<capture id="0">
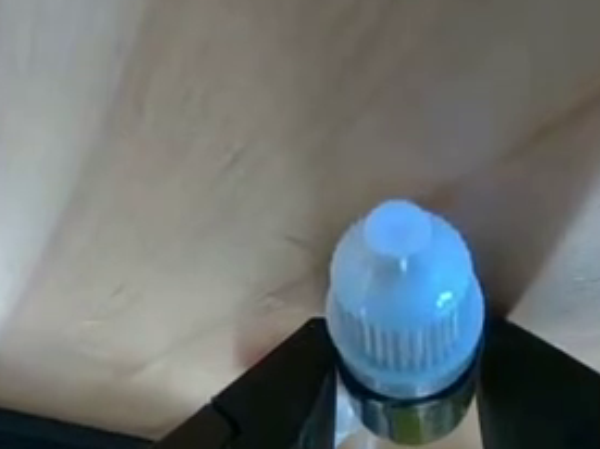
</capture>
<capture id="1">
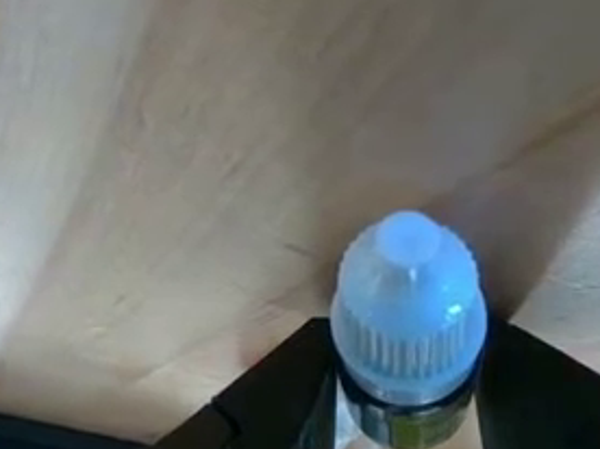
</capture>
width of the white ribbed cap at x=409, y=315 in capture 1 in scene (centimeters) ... 1.9
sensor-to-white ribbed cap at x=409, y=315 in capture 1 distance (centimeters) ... 8.2
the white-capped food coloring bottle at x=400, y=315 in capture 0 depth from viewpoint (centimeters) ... 8.1
